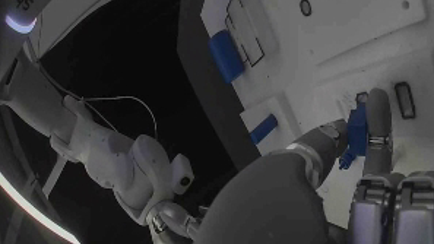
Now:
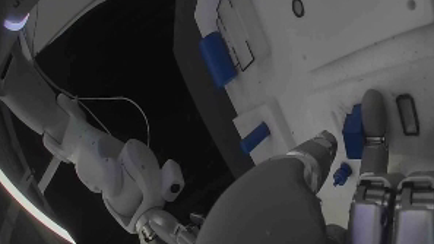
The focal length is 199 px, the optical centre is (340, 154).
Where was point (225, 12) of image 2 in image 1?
[235, 11]
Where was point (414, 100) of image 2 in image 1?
[410, 87]
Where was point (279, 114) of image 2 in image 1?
[287, 106]
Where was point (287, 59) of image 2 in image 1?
[294, 54]
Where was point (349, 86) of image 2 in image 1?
[353, 77]
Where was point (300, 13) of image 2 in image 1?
[307, 13]
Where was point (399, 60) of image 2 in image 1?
[396, 53]
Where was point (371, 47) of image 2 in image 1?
[372, 42]
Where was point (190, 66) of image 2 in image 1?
[196, 64]
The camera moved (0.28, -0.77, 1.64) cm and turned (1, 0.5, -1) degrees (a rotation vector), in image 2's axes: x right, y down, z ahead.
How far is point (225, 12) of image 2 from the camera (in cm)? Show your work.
Same point in image 1: (235, 11)
Lens distortion: too large to triangulate
Depth by eye ≈ 16.1 cm
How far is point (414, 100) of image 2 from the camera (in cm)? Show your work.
Same point in image 1: (410, 87)
Lens distortion: too large to triangulate
Depth by eye ≈ 11.1 cm
